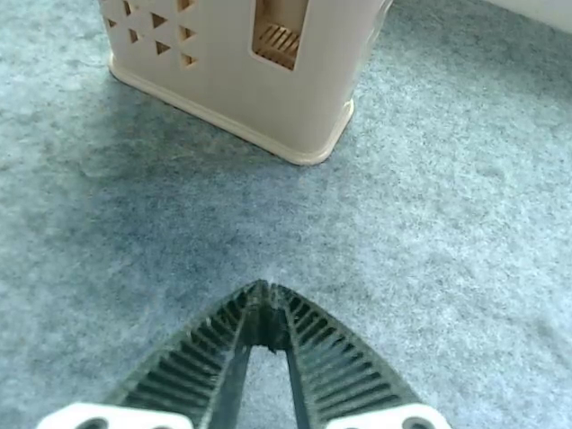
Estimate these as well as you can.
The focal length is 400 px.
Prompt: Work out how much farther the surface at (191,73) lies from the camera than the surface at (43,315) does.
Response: 54mm

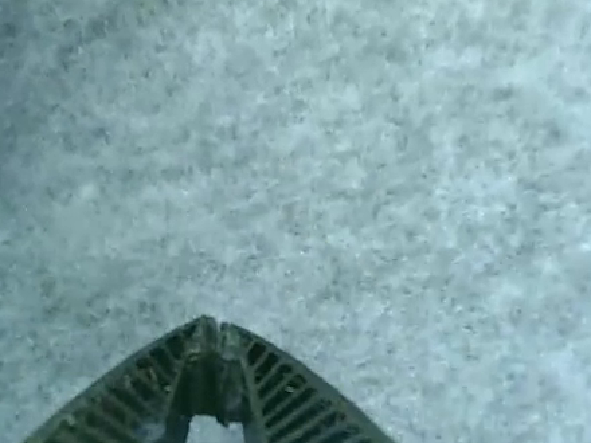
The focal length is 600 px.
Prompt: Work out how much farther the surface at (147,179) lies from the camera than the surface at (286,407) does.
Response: 41mm

